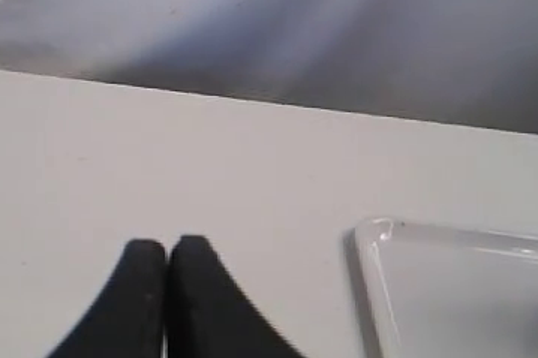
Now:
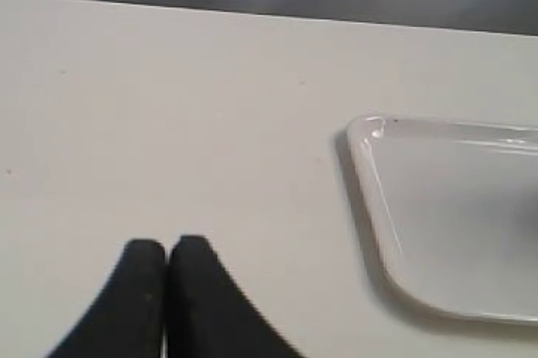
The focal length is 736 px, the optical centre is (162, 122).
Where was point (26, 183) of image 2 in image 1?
[37, 277]
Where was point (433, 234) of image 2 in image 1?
[437, 347]
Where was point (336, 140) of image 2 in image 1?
[344, 240]
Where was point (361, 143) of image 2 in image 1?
[369, 246]
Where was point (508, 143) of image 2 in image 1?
[514, 251]
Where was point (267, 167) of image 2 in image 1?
[274, 268]
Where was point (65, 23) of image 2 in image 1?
[82, 108]
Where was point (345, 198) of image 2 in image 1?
[350, 305]
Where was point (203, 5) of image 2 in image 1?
[217, 87]
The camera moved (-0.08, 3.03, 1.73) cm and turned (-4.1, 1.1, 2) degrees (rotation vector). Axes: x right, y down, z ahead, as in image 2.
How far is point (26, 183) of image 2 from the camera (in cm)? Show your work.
Same point in image 1: (37, 277)
Lens distortion: small
Without the rotation = (37, 277) rotated by (4.1, -1.1, -2) degrees = (29, 228)
Parallax in y = 228 - 183 = 45 px
Pixels from centre = 228 - 122 = 106 px
Depth = (focal length * move down - pixels from centre * move ahead) / parallax = (736 * 3.03 - 106 * 1.73) / 45 = (2230.08 - 183.38) / 45 = 2046.7 / 45 = 45.5 cm
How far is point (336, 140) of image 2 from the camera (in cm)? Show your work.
Same point in image 1: (344, 240)
Lens distortion: small
Without the rotation = (344, 240) rotated by (4.1, -1.1, -2) degrees = (331, 180)
Parallax in y = 180 - 140 = 40 px
Pixels from centre = 180 - 122 = 58 px
Depth = (focal length * move down - pixels from centre * move ahead) / parallax = (736 * 3.03 - 58 * 1.73) / 40 = (2230.08 - 100.34) / 40 = 2129.74 / 40 = 53.2 cm
